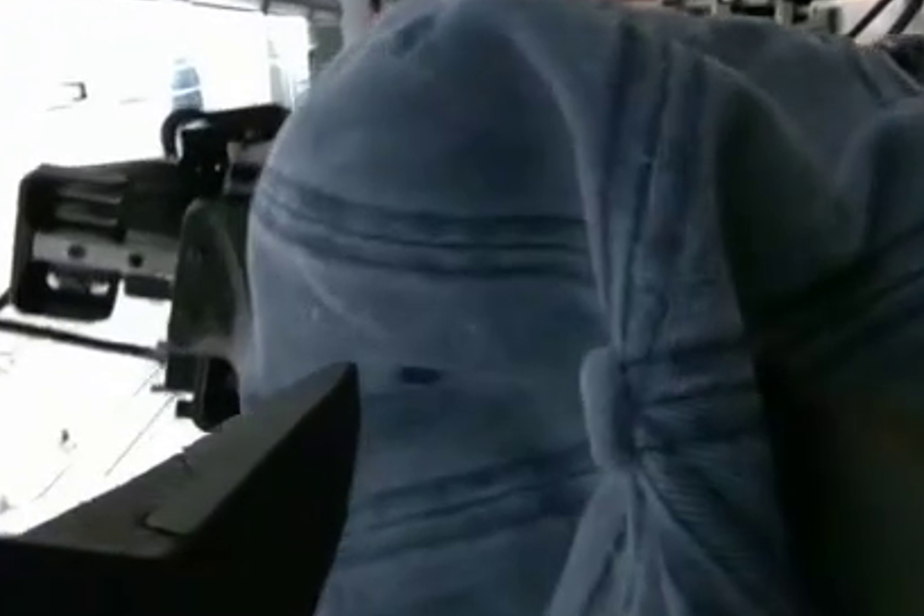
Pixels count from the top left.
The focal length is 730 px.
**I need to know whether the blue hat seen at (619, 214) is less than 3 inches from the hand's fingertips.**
yes

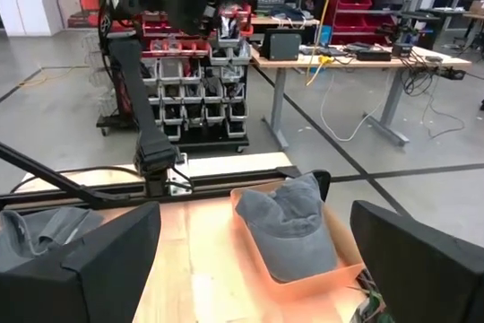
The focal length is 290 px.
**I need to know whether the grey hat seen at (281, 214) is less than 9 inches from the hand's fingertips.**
no

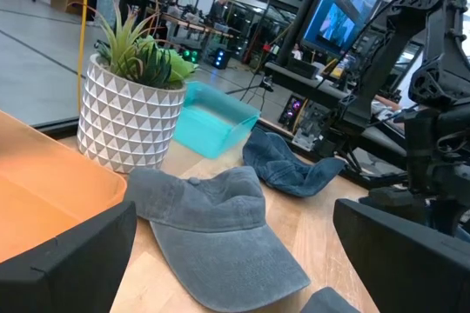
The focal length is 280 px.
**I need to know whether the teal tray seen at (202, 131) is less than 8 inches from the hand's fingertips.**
no

